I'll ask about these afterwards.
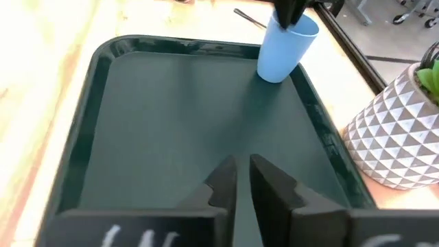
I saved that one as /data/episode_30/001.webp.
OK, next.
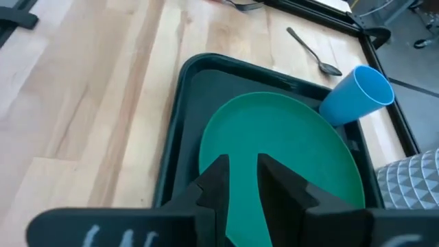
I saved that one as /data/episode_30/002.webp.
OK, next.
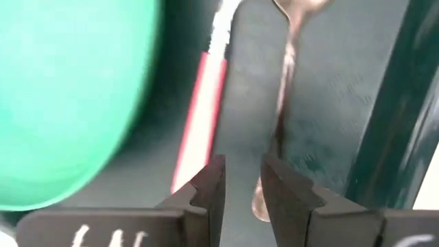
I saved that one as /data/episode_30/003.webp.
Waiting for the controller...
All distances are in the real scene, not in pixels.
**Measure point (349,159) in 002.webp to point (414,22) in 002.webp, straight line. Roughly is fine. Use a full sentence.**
The segment joining point (349,159) in 002.webp and point (414,22) in 002.webp has a length of 411 cm.

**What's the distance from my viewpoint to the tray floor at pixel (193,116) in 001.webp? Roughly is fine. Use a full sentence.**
From where the picture was taken, the tray floor at pixel (193,116) in 001.webp is about 31 cm away.

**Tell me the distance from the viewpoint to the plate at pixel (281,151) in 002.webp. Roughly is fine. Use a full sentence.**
In camera coordinates, the plate at pixel (281,151) in 002.webp has a depth of 35 cm.

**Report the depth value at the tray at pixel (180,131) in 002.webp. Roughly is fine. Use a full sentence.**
Measured from the camera, the tray at pixel (180,131) in 002.webp is 31 cm away.

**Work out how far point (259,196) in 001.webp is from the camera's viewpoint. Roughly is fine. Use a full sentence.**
As far as I can tell, point (259,196) in 001.webp is 9 cm from the camera.

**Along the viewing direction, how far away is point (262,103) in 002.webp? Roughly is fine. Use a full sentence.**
Looking through the camera, point (262,103) in 002.webp is about 35 cm away.

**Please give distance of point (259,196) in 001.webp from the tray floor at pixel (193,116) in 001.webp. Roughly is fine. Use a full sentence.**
The actual distance between point (259,196) in 001.webp and the tray floor at pixel (193,116) in 001.webp is close to 23 cm.

